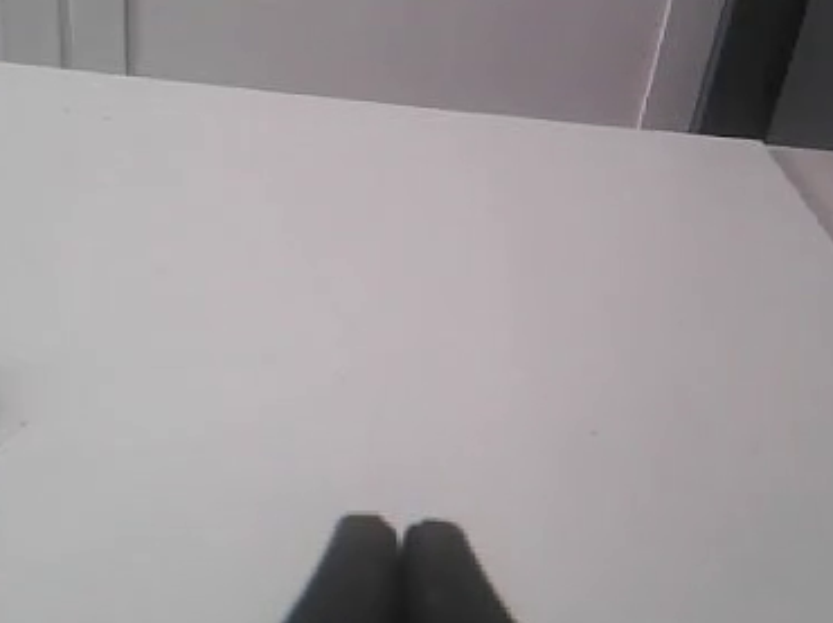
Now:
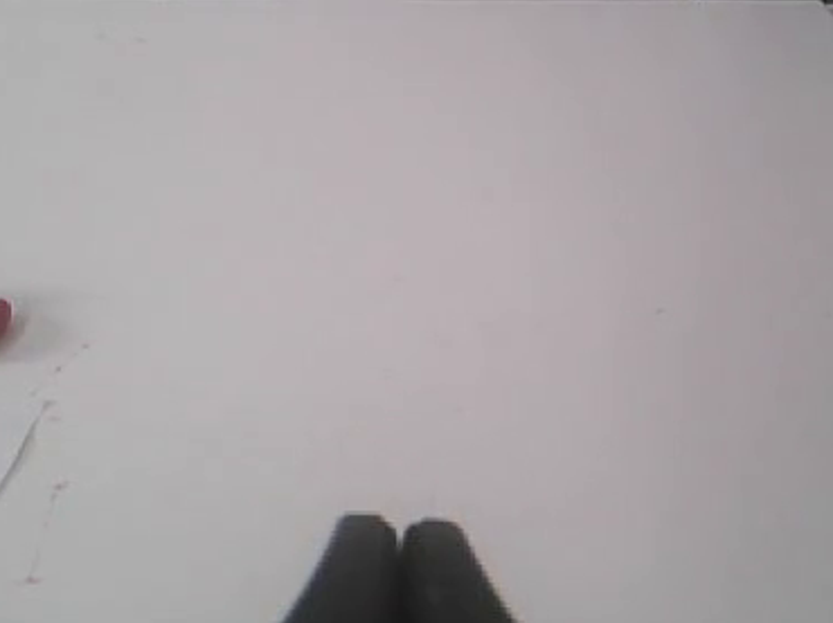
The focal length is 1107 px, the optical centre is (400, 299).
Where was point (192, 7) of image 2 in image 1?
[160, 91]
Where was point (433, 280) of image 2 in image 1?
[377, 383]
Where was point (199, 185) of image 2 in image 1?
[152, 269]
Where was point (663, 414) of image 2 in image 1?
[591, 537]
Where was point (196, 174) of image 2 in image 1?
[151, 257]
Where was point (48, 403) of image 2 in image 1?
out of view
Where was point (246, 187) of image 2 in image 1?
[199, 275]
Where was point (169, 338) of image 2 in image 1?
[111, 422]
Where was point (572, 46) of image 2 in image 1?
[526, 163]
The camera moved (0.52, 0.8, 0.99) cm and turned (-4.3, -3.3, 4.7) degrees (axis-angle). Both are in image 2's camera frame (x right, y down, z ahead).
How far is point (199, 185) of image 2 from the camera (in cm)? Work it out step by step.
In image 1: (152, 269)
Lens distortion: small
Without the rotation = (152, 269) rotated by (4.3, 3.3, -4.7) degrees = (212, 204)
Parallax in y = 204 - 185 = 19 px
Pixels from centre = 204 - 299 = -95 px
Depth = (focal length · move down - pixels from centre · move ahead) / parallax = (1107 · 0.8 - (-95) · 0.99) / 19 = (885.6 - (-94.05)) / 19 = 979.65 / 19 = 51.6 cm
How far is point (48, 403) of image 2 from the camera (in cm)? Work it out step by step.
In image 1: out of view, so can't triangulate
Estimated depth ≈ 39.4 cm
